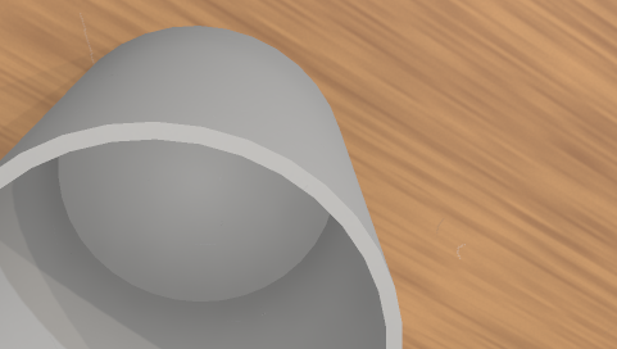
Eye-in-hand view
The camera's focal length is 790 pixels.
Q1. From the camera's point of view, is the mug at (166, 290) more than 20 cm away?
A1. Yes

